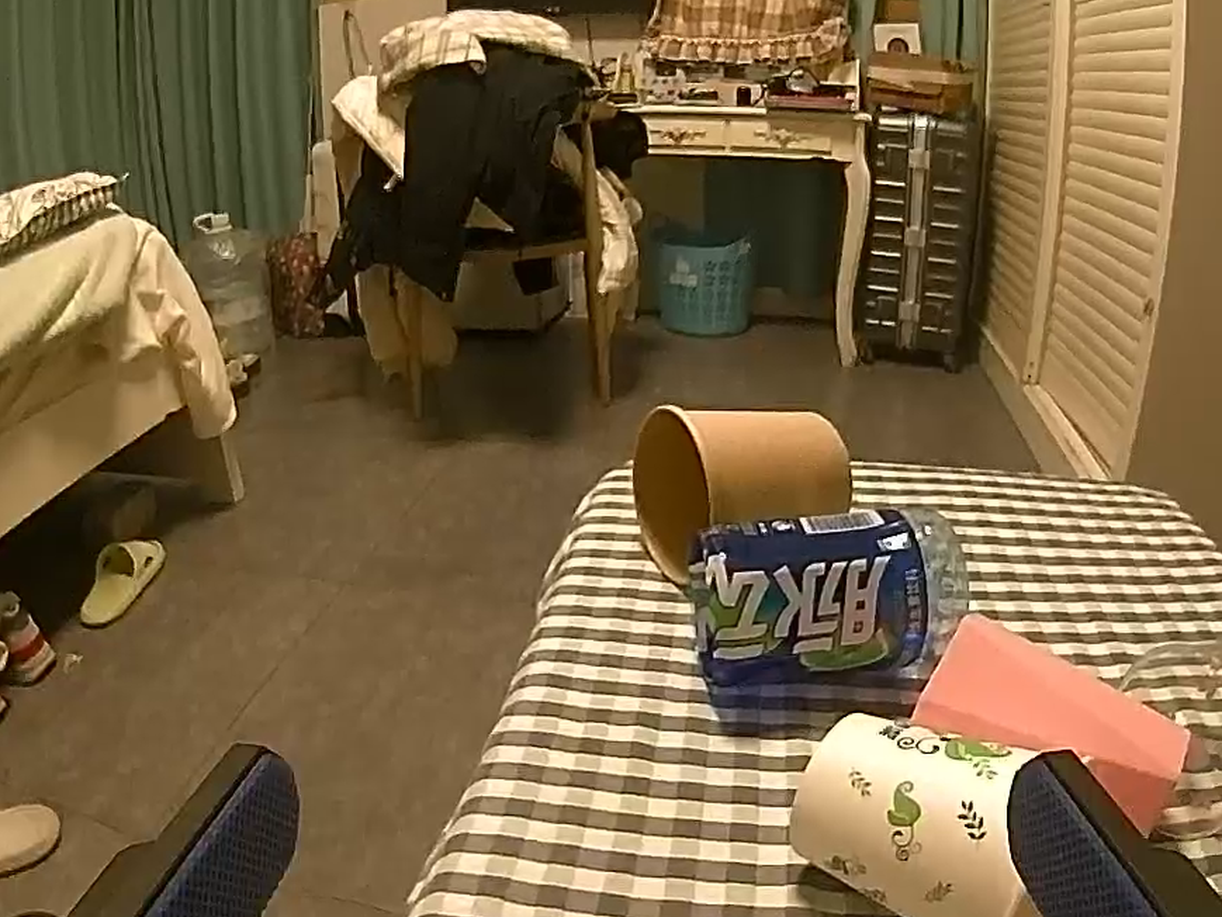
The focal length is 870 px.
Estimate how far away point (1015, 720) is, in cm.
25.7
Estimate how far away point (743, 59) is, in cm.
222.2
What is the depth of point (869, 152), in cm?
210.8
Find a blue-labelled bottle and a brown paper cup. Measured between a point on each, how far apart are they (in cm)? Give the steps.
Blue-labelled bottle: pixel (851, 590), depth ≈ 33.2 cm
Brown paper cup: pixel (772, 463), depth ≈ 41.2 cm
Gap in the image plane ≈ 5.7 cm
Depth gap = 41.2 - 33.2 = 8.0 cm
Total distance = sqrt(gap in the image plane^2 + depth gap^2) = sqrt(5.7^2 + 8.0^2) = 9.8 cm
